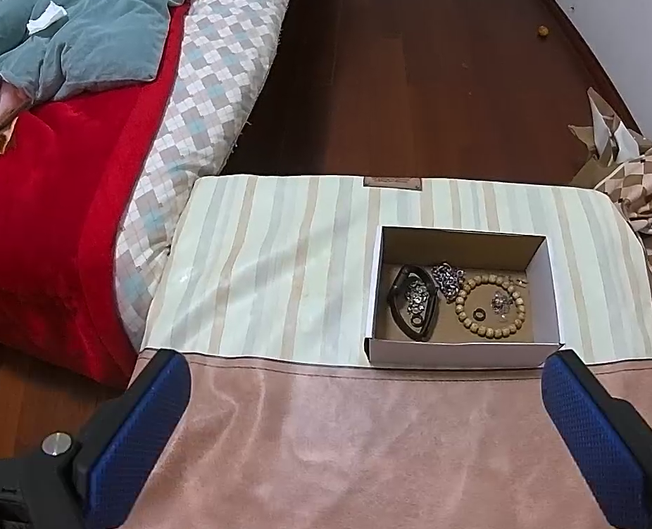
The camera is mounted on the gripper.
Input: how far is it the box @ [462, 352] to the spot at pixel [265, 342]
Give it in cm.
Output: About 20 cm, straight-line.
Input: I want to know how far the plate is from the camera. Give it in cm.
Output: I can't find the plate in this picture.
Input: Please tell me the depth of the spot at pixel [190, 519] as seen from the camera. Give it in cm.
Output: Depth: 35 cm.
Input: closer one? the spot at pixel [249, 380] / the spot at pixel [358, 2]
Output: Pretty sure it's the spot at pixel [249, 380].
